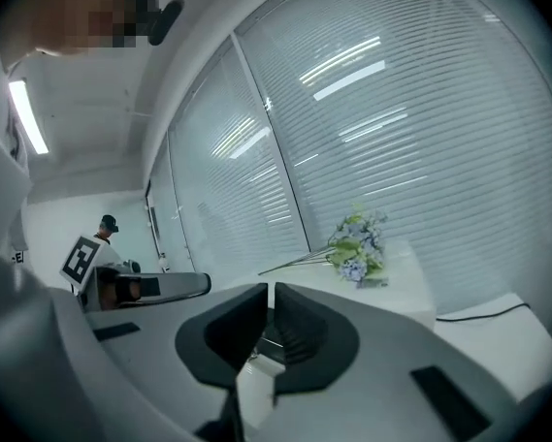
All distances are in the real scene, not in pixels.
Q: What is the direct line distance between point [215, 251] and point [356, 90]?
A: About 40.3 inches apart.
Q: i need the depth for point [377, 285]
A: Around 7.2 inches.
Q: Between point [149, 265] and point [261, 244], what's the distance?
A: Roughly 111.1 inches.
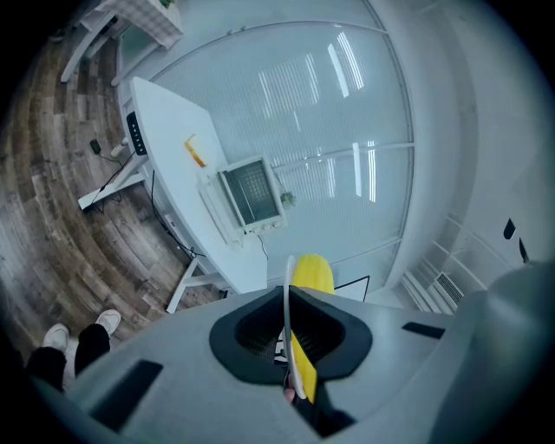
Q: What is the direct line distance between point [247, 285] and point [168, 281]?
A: About 32.4 inches apart.
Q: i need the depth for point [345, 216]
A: Around 43.1 inches.
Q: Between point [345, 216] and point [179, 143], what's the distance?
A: Roughly 48.2 inches.
